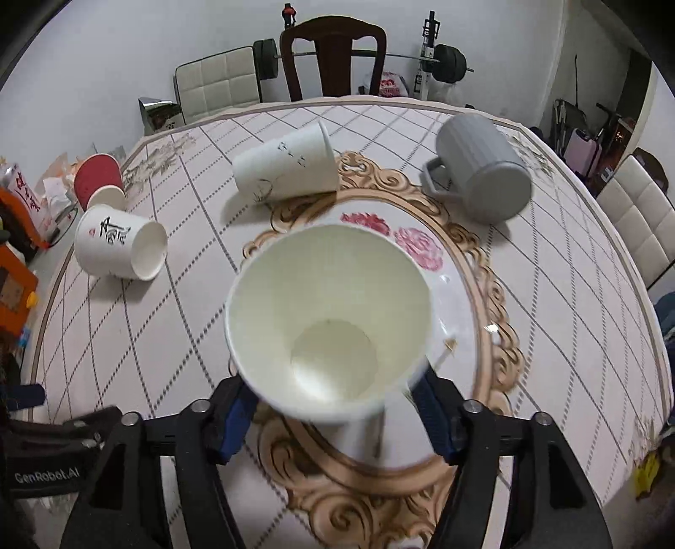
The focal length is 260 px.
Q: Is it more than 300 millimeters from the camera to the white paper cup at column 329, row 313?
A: no
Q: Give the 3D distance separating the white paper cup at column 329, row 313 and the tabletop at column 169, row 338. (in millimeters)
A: 131 millimeters
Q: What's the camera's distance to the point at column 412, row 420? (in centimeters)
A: 14.1 centimeters
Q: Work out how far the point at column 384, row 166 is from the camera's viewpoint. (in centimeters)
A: 27.4 centimeters
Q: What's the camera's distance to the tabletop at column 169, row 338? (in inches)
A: 6.7 inches
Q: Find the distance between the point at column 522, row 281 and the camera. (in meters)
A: 0.192 meters
